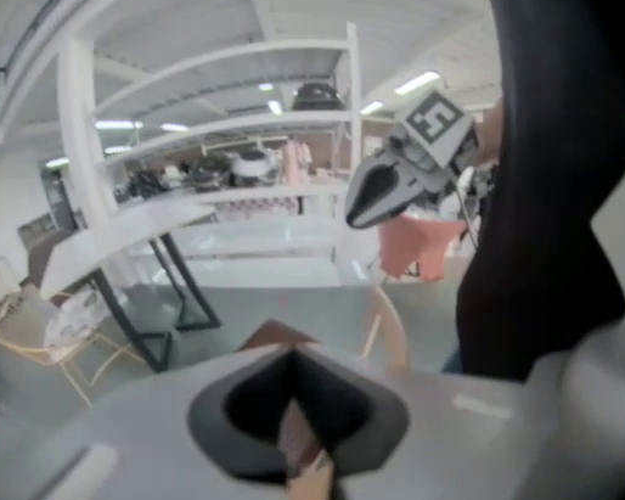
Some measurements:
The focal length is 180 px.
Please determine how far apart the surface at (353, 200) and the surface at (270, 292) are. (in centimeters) approximately 120.7 cm
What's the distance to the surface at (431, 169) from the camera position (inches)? approximately 7.3 in
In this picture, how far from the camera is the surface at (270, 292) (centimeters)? approximately 132.4 cm
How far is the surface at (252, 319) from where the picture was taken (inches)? approximately 42.9 in
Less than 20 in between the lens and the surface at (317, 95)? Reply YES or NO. NO
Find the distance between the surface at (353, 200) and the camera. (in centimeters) approximately 24.2 cm
